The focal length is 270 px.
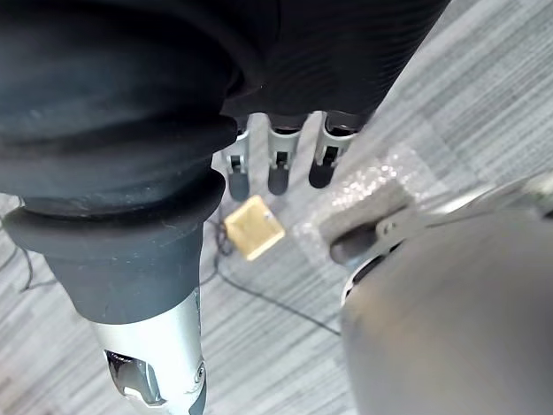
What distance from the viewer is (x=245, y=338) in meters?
0.63

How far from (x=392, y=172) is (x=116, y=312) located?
0.61m

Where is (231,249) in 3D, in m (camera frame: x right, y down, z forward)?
(-0.111, 0.104, 0.645)

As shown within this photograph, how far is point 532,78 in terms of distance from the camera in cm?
56.5

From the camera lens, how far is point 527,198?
0.13 m

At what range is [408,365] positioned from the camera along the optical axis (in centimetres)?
10.1

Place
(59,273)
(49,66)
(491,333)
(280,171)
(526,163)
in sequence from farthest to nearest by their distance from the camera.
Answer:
(526,163), (280,171), (491,333), (59,273), (49,66)

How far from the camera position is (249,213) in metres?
0.64

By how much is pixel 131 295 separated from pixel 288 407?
2.318 feet

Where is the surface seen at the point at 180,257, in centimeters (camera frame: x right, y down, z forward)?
(-2.6, 1.4, 7.1)

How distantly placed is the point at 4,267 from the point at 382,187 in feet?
3.58

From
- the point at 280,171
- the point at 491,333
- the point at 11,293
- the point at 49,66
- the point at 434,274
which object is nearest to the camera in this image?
the point at 49,66

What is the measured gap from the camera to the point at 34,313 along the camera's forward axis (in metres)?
0.74

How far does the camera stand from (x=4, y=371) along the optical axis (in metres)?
0.76

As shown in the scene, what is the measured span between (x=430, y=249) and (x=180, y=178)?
13.6 centimetres

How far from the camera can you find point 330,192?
2.000 feet

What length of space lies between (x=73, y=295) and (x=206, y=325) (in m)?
0.66

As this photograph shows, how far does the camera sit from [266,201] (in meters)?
0.64

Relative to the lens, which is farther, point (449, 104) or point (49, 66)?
point (449, 104)

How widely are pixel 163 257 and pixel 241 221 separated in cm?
58.0

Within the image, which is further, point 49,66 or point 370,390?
point 370,390

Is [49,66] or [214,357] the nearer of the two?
[49,66]

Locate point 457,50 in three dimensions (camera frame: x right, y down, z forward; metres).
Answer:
(0.384, -0.332, 0.589)
